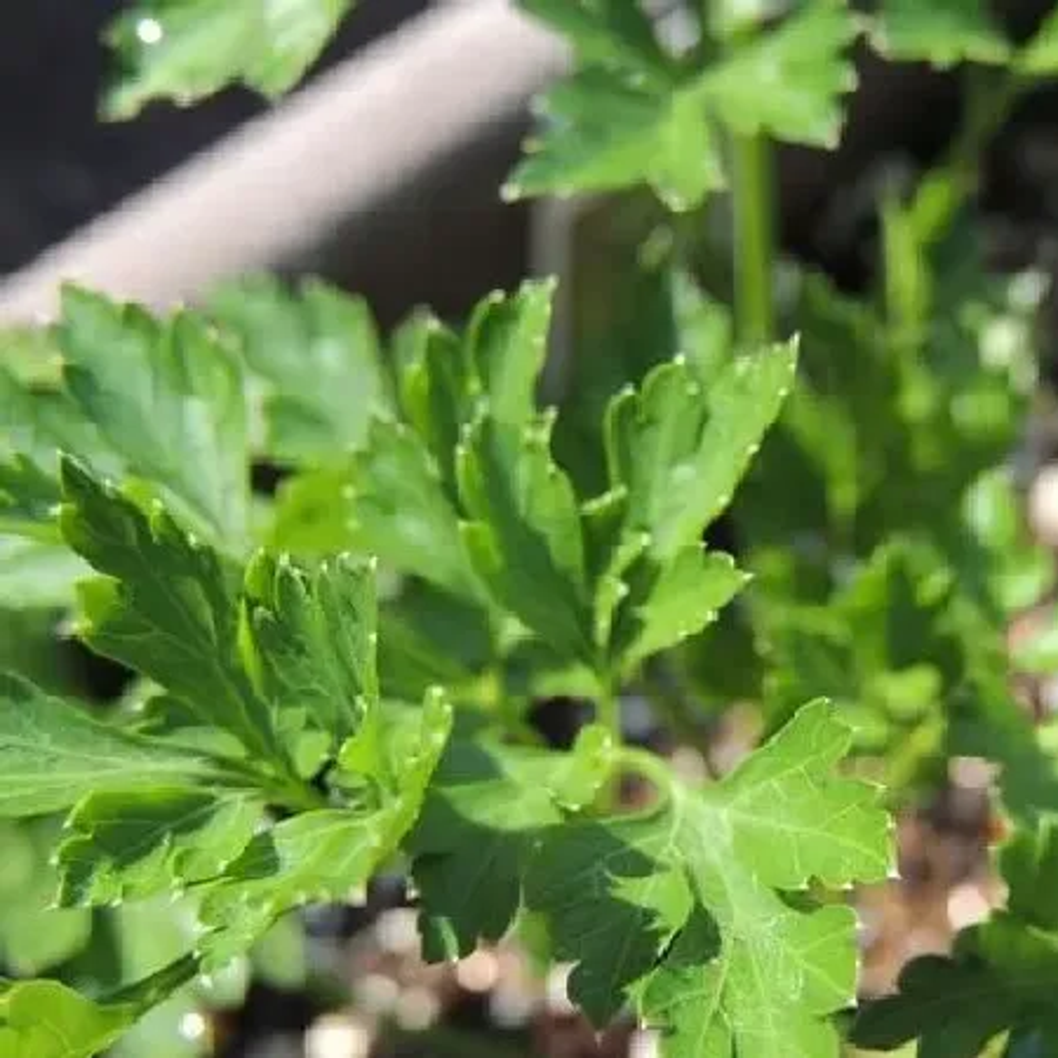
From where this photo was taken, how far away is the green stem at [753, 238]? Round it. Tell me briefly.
Approximately 30 cm.

